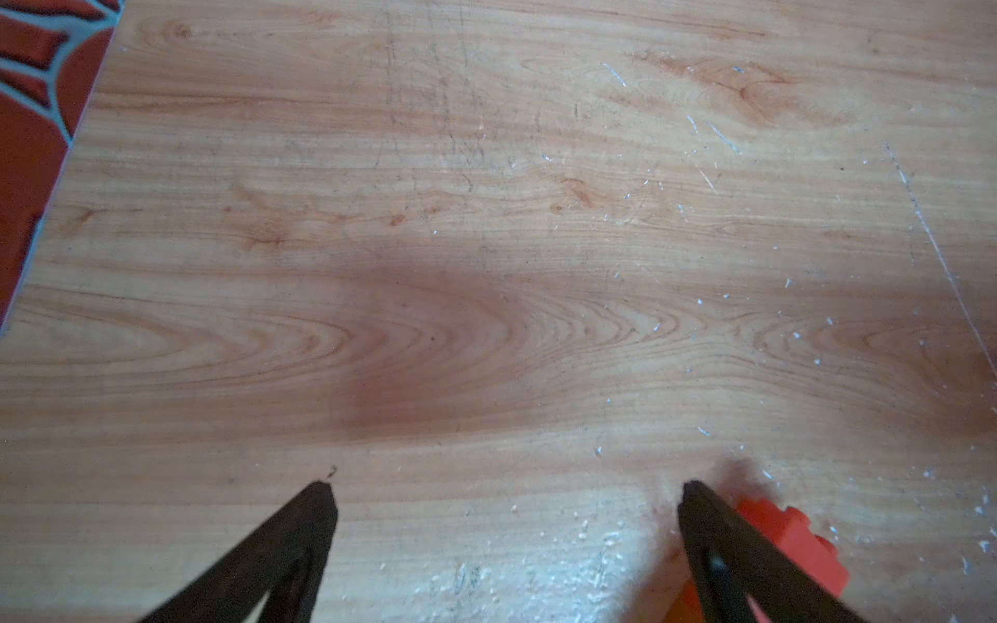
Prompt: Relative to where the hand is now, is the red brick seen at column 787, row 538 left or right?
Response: Right.

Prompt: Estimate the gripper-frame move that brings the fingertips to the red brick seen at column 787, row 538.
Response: Right 12.4 cm, down 6.8 cm, forward 3.0 cm.

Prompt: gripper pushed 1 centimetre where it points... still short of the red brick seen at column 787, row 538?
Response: Yes.

